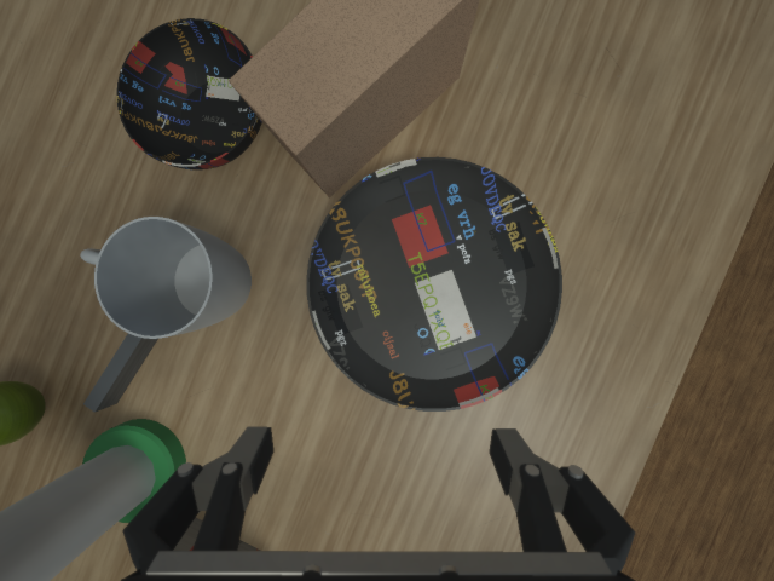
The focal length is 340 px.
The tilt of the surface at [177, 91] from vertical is 51°.
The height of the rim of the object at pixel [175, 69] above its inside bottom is 0.041 m.
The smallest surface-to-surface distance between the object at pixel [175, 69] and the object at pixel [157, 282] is 0.050 m.
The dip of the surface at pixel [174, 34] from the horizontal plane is 78°.
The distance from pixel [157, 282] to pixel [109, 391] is 0.109 m.
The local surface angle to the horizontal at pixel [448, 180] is 38°.
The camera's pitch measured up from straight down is 3°.
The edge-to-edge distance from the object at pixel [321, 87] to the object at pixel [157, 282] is 0.092 m.
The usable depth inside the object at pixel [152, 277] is 0.077 m.
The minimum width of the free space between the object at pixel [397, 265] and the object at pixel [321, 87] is 0.014 m.
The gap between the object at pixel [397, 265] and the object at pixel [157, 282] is 0.056 m.
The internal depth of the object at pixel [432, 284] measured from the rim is 0.018 m.
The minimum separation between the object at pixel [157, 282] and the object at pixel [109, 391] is 0.008 m.
